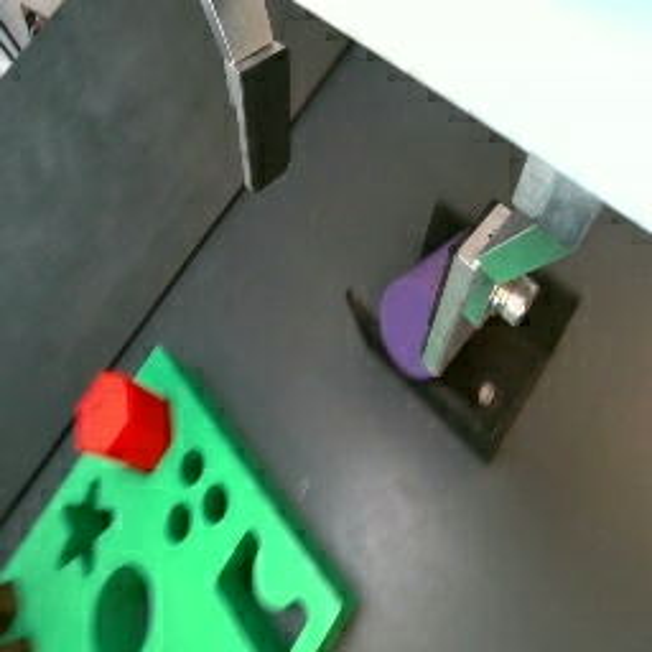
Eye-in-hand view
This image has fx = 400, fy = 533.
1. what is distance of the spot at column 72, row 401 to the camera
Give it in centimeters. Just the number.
42.1
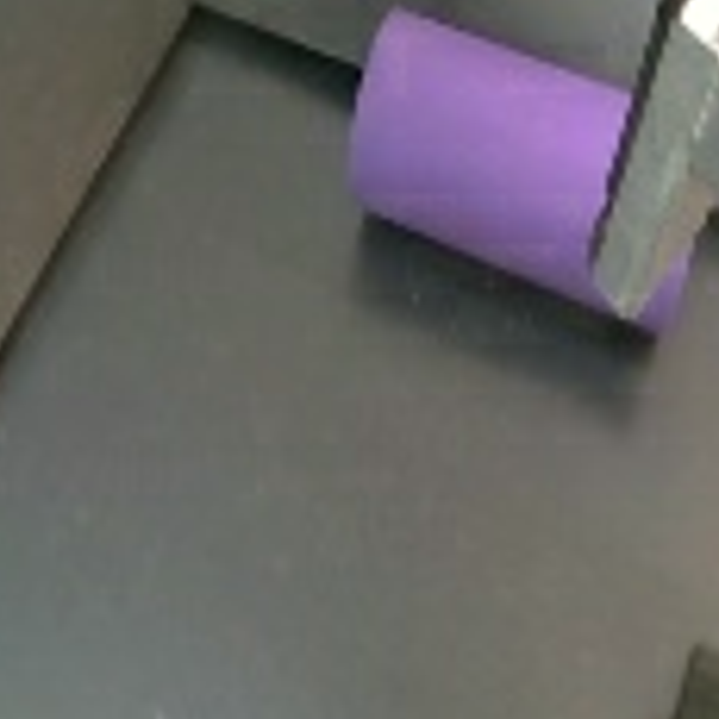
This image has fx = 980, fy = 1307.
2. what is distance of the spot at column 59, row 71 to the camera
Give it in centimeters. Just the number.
31.4
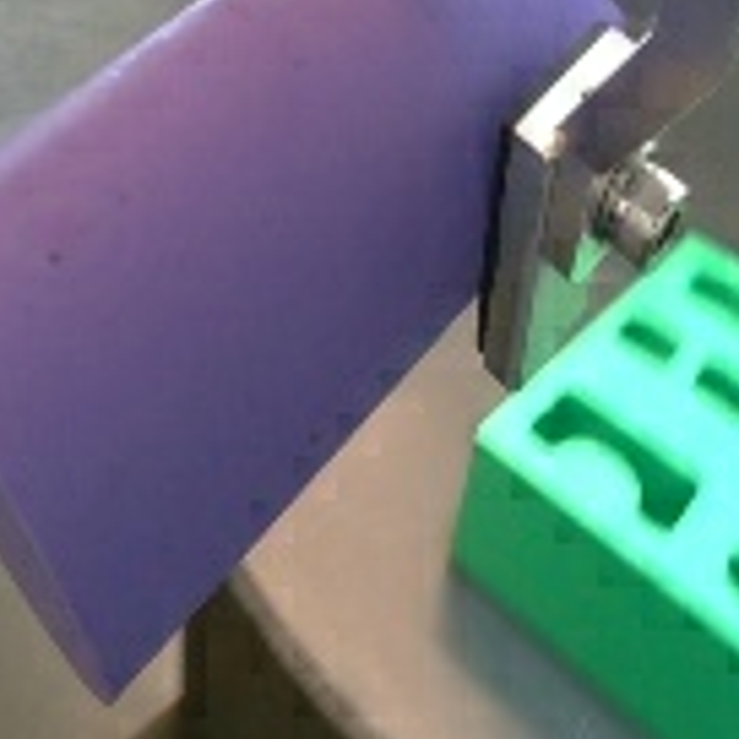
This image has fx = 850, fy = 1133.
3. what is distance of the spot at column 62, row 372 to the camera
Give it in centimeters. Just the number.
9.4
